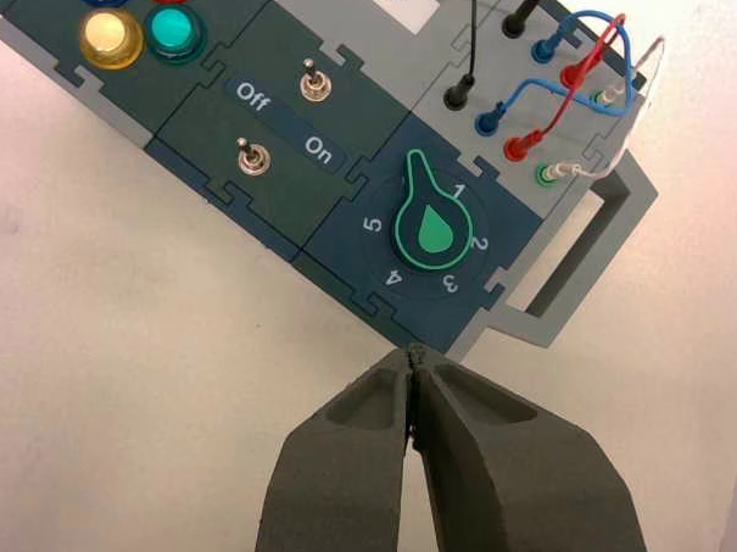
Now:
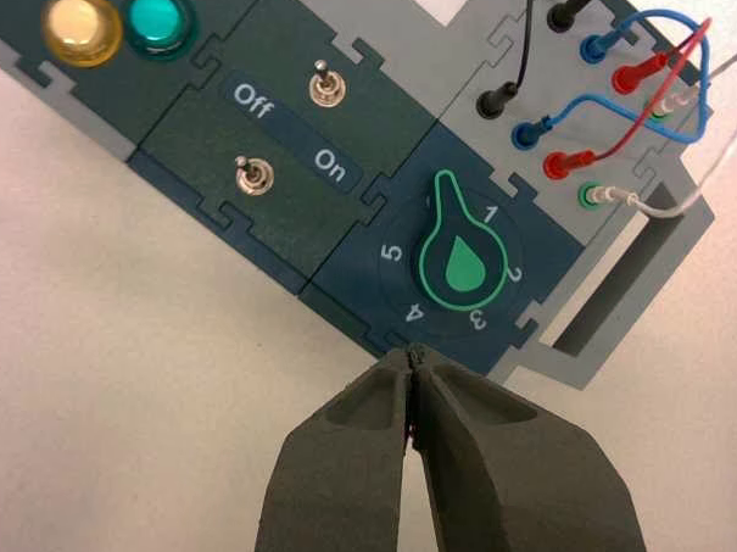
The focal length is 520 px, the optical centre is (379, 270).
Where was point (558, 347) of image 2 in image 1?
[525, 312]
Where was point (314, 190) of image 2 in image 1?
[305, 171]
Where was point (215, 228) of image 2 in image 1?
[219, 204]
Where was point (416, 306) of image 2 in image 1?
[394, 272]
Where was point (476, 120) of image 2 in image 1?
[444, 111]
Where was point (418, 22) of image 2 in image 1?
[392, 31]
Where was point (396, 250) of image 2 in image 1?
[376, 222]
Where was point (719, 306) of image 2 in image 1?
[681, 289]
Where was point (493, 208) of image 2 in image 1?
[461, 186]
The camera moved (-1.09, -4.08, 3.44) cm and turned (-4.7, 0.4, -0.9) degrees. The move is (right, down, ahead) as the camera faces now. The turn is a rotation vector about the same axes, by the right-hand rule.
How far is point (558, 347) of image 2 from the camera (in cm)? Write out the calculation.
Same point in image 1: (525, 312)
Lens distortion: small
With the camera's turn undone = (525, 312) rotated by (4.7, -0.4, 0.9) degrees = (520, 271)
Disparity in y = 271 − 347 = -76 px
Pixels from centre = 271 − 270 = 1 px
Depth = (focal length × move down − pixels from centre × move ahead) ÷ disparity = (520 × (-4.08) − 1 × 3.44) ÷ (-76) = (-2121.6 − 3.44) ÷ (-76) = -2125.04 ÷ (-76) = 28.0 cm
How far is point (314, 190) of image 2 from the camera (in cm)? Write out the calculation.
Same point in image 1: (305, 171)
Lens distortion: small
With the camera's turn undone = (305, 171) rotated by (4.7, -0.4, 0.9) degrees = (302, 125)
Disparity in y = 125 − 190 = -65 px
Pixels from centre = 125 − 270 = -145 px
Depth = (focal length × move down − pixels from centre × move ahead) ÷ disparity = (520 × (-4.08) − (-145) × 3.44) ÷ (-65) = (-2121.6 − (-498.8)) ÷ (-65) = -1622.8 ÷ (-65) = 25.0 cm
